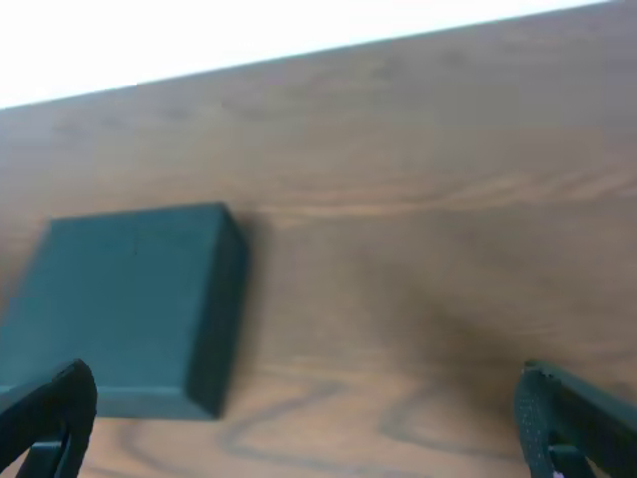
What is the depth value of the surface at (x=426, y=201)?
46.8 cm

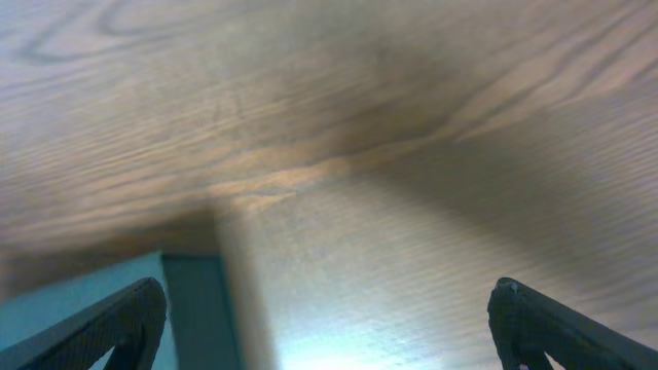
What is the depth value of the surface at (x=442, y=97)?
28.3 cm

